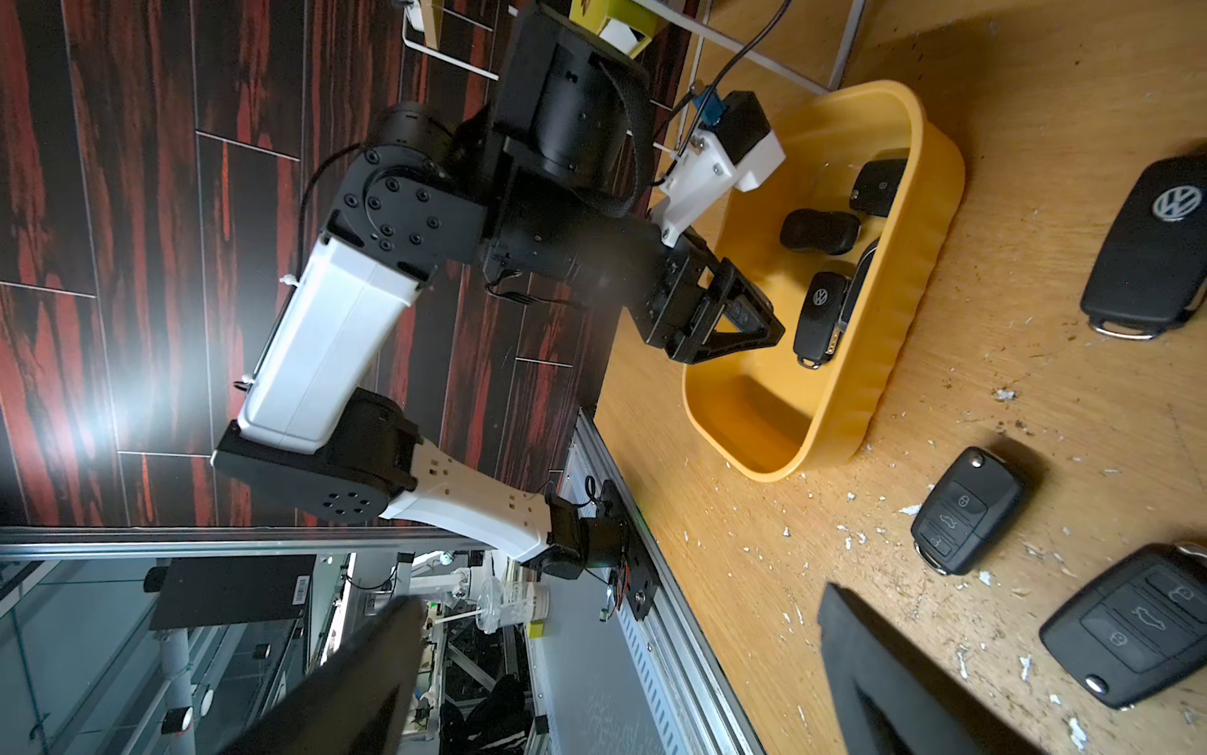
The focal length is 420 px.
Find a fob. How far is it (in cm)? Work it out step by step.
Position in the image: (970, 507)
Opposite edges: (926, 561), (1004, 463)
Size in pixels = √((1004 − 926)² + (561 − 463)²) = 125 px
Real size ≈ 6.5 cm
Distance from the camera = focal length × real size ÷ size in pixels = 420 × 6.5 ÷ 125 = 21.8 cm
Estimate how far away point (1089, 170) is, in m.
0.203
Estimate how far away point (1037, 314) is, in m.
0.215
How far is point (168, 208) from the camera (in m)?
0.559
